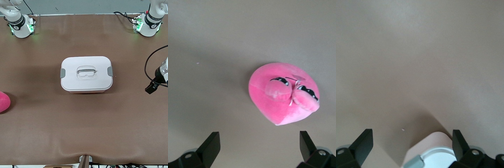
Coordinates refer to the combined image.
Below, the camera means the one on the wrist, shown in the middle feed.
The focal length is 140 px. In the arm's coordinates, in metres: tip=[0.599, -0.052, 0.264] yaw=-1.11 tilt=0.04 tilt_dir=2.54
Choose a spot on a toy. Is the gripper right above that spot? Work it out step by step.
Toy: pixel (281, 92)
Spot straight below the gripper: (265, 102)
Gap right in the image ~ 0.033 m
Gap up in the image ~ 0.034 m
Image right, in the arm's axes = (cos(yaw), sin(yaw)) = (cos(-1.11), sin(-1.11)) = (0.445, -0.896)
Image up, in the arm's axes = (-sin(yaw), cos(yaw)) = (0.896, 0.445)
Move = gap right * image right + gap up * image up = 0.033 * (0.445, -0.896) + 0.034 * (0.896, 0.445) = (0.045, -0.014) m
New position = tip + move = (0.599, -0.052) + (0.045, -0.014) = (0.644, -0.066) m
Distance to move = sqrt(0.045**2 + (-0.014)**2) = 0.047 m
Lined up (within 0.02 m)? 0.047 >= 0.02, so no
